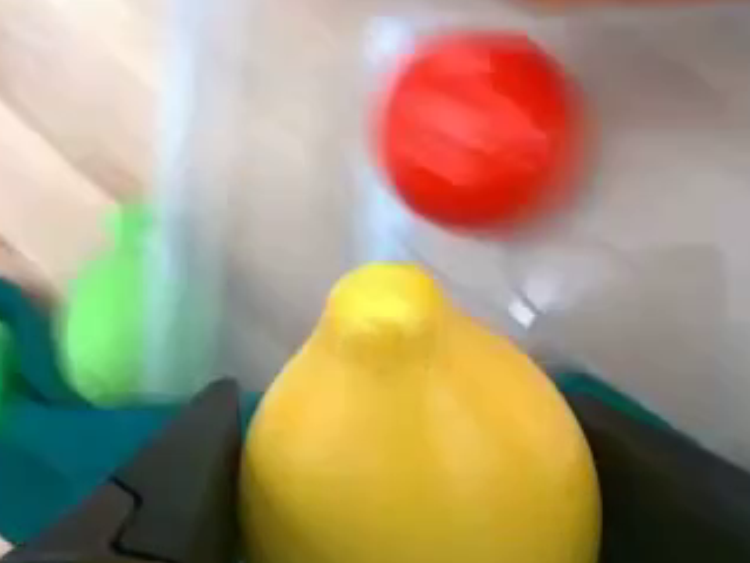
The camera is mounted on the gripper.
Pushing the red ball to the yellow fruit seen at (420, 489) moves it, in depth from the camera, closer
The red ball is the target; the vertical direction the yellow fruit seen at (420, 489) needs to travel in the image is up.
